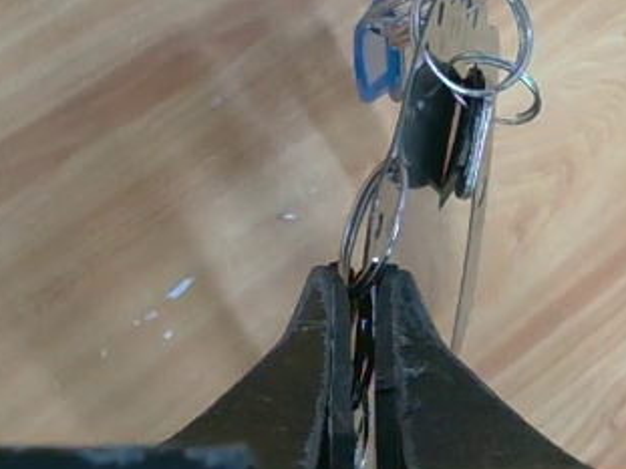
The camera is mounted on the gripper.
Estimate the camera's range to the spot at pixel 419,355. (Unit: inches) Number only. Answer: 4.1
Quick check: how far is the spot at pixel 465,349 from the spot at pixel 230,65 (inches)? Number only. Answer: 4.7
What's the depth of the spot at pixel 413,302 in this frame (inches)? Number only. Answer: 5.1
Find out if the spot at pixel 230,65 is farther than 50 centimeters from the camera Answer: nope
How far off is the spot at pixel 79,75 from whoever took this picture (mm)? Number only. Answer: 235
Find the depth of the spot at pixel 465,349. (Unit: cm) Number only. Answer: 28.8
